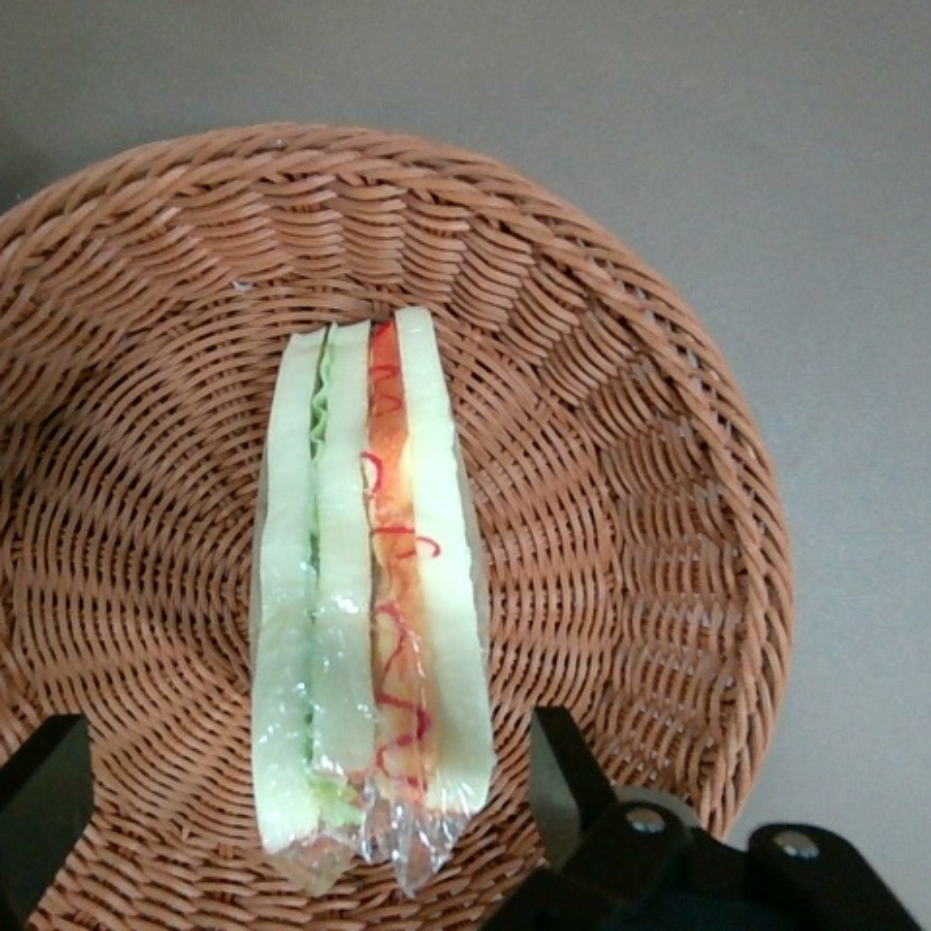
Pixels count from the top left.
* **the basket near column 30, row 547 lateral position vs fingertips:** 11.9 cm to the left
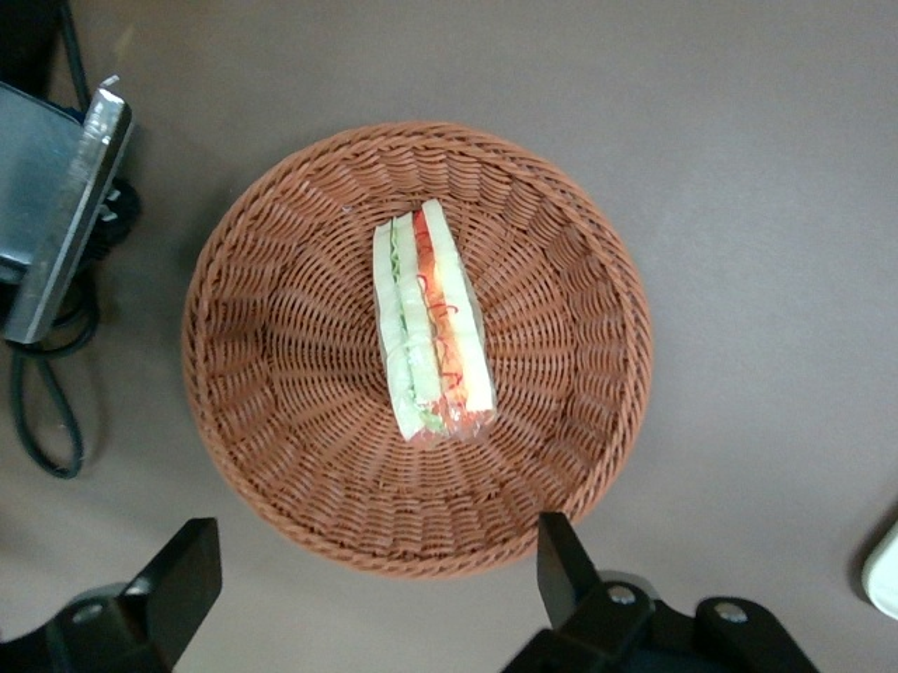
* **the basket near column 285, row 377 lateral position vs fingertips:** 10.5 cm to the left
